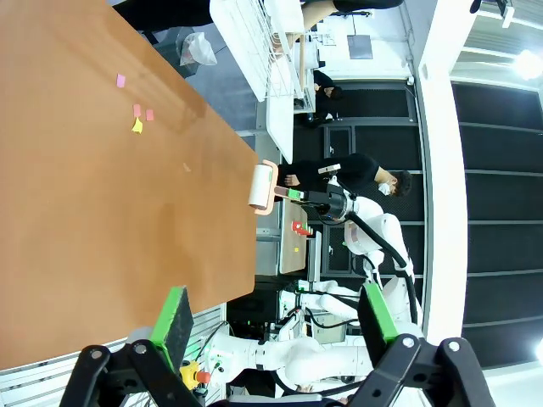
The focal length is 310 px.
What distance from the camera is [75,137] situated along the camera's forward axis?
389 mm

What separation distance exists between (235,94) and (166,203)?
93.47 inches

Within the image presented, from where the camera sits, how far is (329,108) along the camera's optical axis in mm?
4253

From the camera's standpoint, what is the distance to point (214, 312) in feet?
3.55

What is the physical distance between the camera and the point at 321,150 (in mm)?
4244

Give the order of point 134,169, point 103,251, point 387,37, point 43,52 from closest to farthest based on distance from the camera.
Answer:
point 43,52 < point 103,251 < point 134,169 < point 387,37

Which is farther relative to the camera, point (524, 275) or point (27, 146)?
point (524, 275)

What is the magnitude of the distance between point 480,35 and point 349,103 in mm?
2263

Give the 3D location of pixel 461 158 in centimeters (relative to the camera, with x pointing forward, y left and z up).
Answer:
(342.0, -246.7, 64.7)

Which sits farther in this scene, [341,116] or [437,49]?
[341,116]

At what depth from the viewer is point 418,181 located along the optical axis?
3.79 m

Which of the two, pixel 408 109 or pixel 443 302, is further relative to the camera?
pixel 408 109

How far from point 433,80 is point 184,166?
4164 mm

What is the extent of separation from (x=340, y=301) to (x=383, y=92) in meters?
3.28

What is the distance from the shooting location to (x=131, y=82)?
0.51 meters

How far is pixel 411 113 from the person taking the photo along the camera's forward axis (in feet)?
12.93

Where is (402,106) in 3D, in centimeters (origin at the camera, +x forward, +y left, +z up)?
(398.9, -188.8, 146.3)

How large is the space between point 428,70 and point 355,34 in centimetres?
118.7

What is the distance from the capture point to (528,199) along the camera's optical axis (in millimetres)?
3168

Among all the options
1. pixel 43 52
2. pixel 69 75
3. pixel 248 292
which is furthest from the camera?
pixel 248 292

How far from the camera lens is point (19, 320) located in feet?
0.92

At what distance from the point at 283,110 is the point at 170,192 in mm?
1144

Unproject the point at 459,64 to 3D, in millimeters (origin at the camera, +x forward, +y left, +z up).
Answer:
(3527, -2724, 2075)
